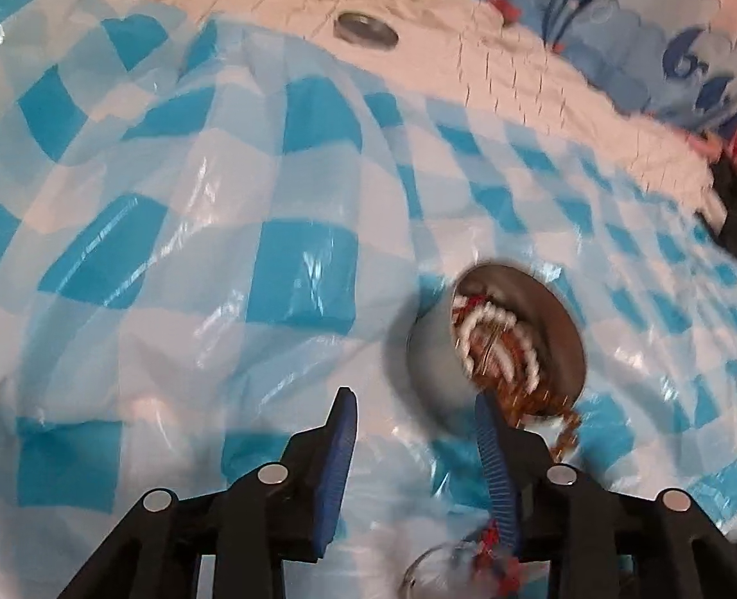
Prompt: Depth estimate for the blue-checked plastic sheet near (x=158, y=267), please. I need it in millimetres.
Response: Approximately 167 mm.

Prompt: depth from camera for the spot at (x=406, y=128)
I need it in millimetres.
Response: Approximately 337 mm.

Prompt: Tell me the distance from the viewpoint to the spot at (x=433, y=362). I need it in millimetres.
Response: Approximately 200 mm.

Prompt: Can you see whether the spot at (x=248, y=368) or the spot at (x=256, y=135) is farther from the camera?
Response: The spot at (x=256, y=135).

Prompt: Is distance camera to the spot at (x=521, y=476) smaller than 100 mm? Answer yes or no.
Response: Yes.

